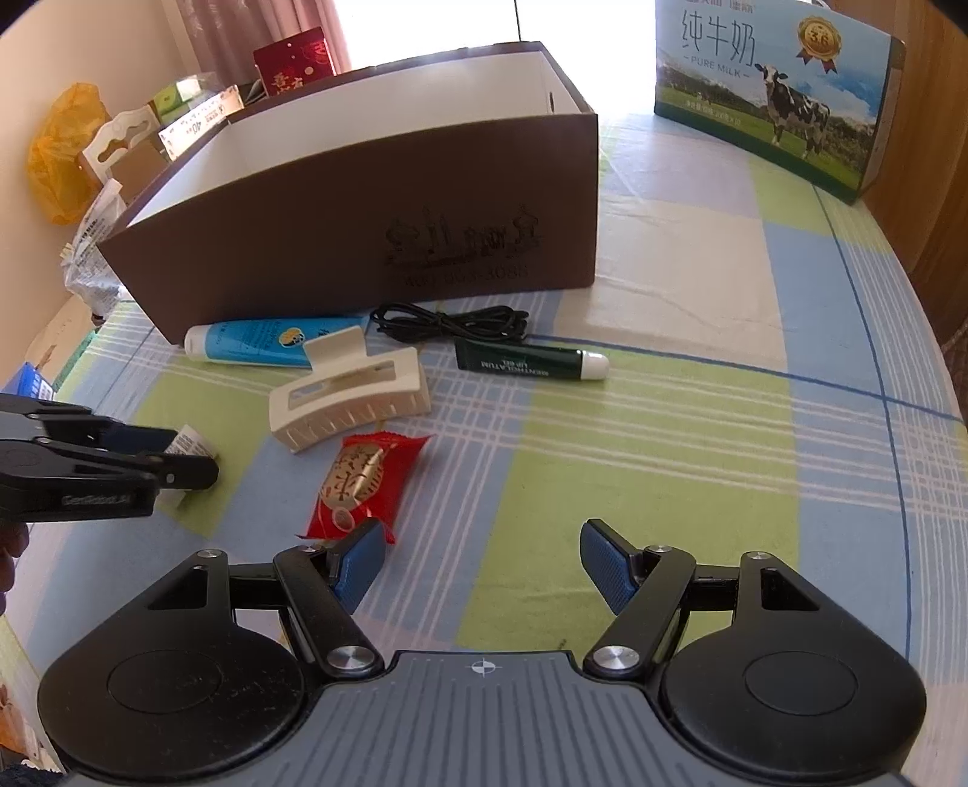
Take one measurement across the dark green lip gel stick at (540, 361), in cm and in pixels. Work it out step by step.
True size: about 8.4 cm
Edge pixels: (456, 354), (609, 368)
Apparent size = sqrt((609 - 456)^2 + (368 - 354)^2) = 154 px
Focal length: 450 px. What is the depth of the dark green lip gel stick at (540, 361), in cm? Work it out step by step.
Distance from the camera = focal length * true size / apparent size = 450 * 8.4 / 154 = 24.5 cm
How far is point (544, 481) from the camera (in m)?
0.213
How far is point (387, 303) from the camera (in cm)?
27.4
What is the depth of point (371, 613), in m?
0.186
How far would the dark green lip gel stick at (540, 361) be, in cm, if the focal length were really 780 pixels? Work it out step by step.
Distance from the camera = focal length * true size / apparent size = 780 * 8.4 / 154 = 42.5 cm
